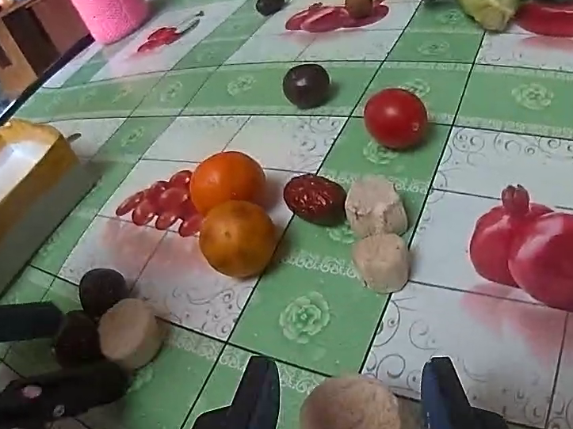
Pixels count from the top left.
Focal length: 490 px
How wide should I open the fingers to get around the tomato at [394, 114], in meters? It measures about 0.030 meters.
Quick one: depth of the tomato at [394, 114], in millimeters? I'd estimate 220 millimeters.
